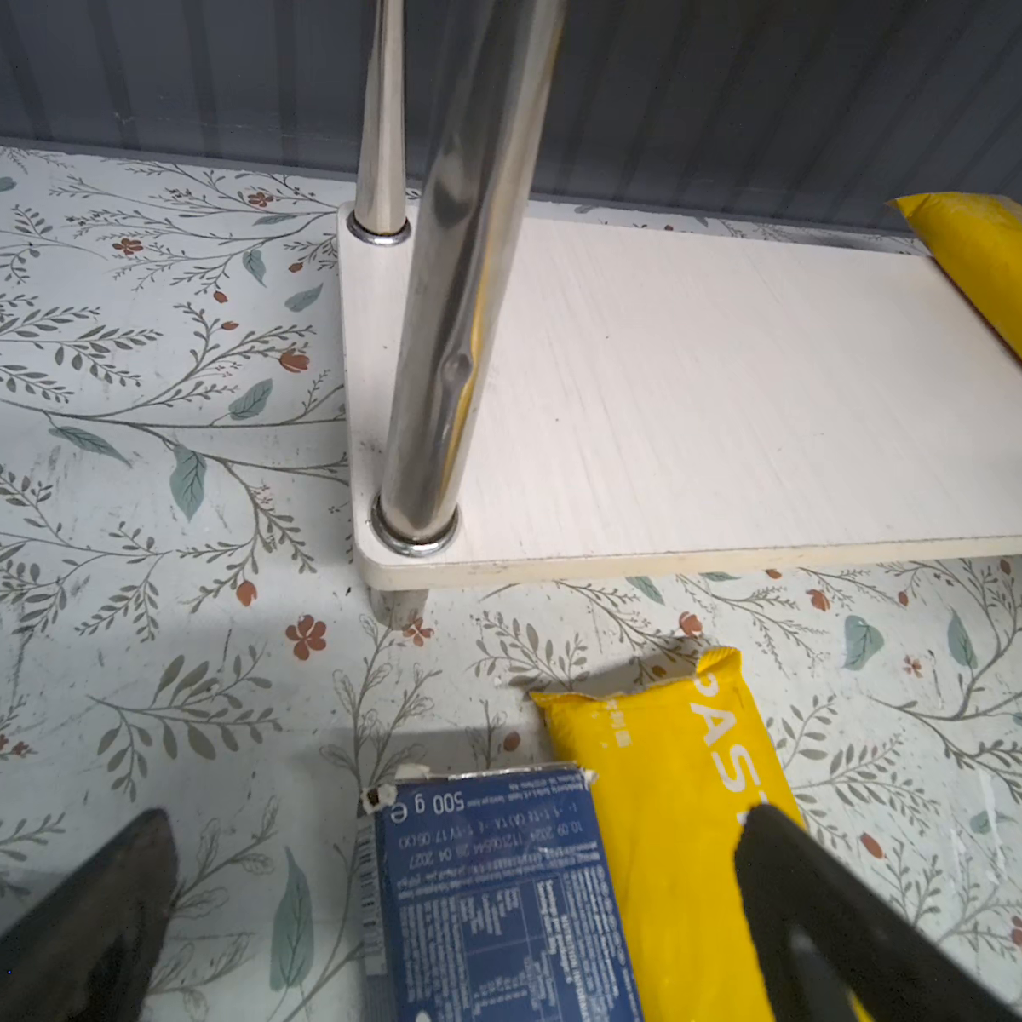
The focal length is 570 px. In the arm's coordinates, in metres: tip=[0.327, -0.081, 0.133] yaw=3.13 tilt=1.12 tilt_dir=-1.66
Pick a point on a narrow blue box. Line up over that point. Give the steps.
Narrow blue box: pixel (492, 917)
Going straight down, the gripper lands at: (404, 892)
Error right in the picture ≈ 0.025 m
Error up in the picture ≈ -0.006 m
Picture right, in the arm's axes = (cos(yaw), sin(yaw)) = (cos(3.13), sin(3.13)) = (-1.000, 0.012)
Picture up, in the arm's axes = (-sin(yaw), cos(yaw)) = (-0.012, -1.000)
Move = error right * picture right + error up * picture up = 0.025 * (-1.000, 0.012) + (-0.006) * (-0.012, -1.000) = (-0.025, 0.006) m
Target = tip + move = (0.327, -0.081) + (-0.025, 0.006) = (0.302, -0.075) m
Length of the move = sqrt((-0.025)^2 + 0.006^2) = 0.026 m
Lined up to begin with (within 0.02 m)? 0.026 >= 0.02, so no
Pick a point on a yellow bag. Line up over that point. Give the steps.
Yellow bag: pixel (674, 743)
Going straight down, the gripper lands at: (404, 892)
Error right in the picture ≈ 0.094 m
Error up in the picture ≈ 0.044 m
Picture right, in the arm's axes = (cos(yaw), sin(yaw)) = (cos(3.13), sin(3.13)) = (-1.000, 0.012)
Picture up, in the arm's axes = (-sin(yaw), cos(yaw)) = (-0.012, -1.000)
Move = error right * picture right + error up * picture up = 0.094 * (-1.000, 0.012) + 0.044 * (-0.012, -1.000) = (-0.095, -0.043) m
Target = tip + move = (0.327, -0.081) + (-0.095, -0.043) = (0.232, -0.124) m
Length of the move = sqrt((-0.095)^2 + (-0.043)^2) = 0.104 m
Lined up to begin with (within 0.02 m)? 0.104 >= 0.02, so no
